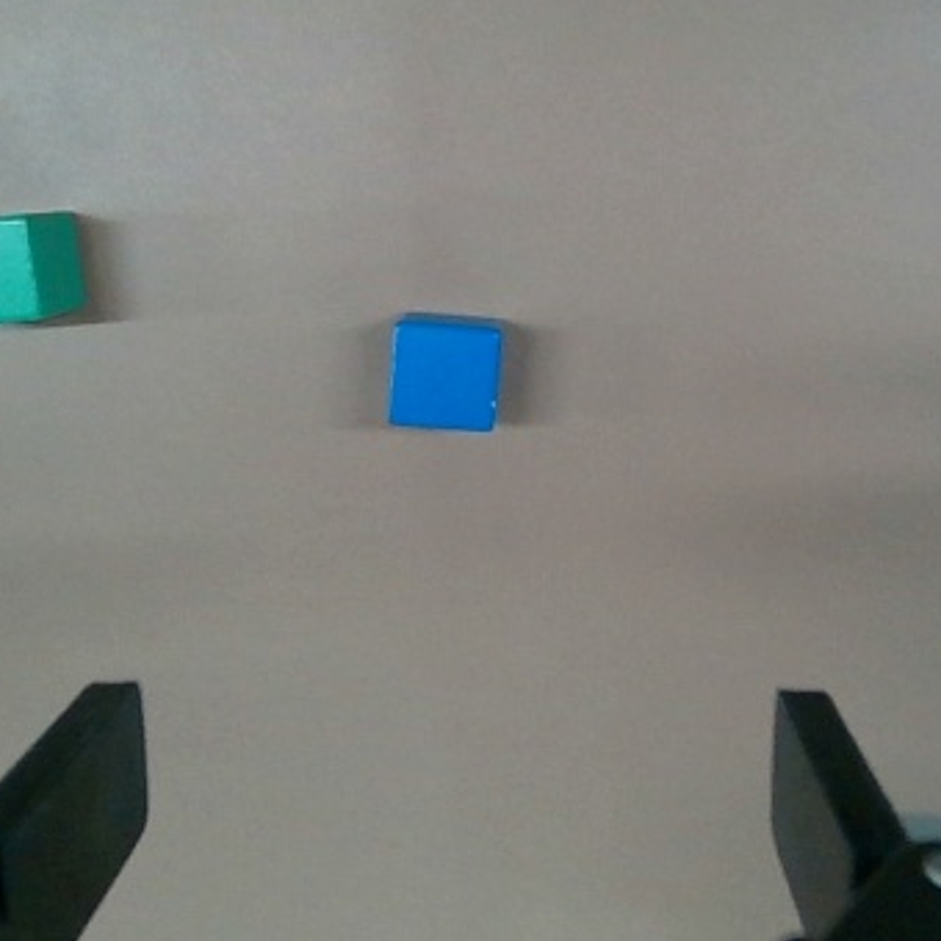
Question: If this image were rotated a full 360 degrees, on which side of the green cube at 1,269 would the blue block at 444,352 be, left or right?
Answer: right

Question: In this photo, which way should my eyes move to go from the blue block at 444,352 to the green cube at 1,269, right or left?
Answer: left

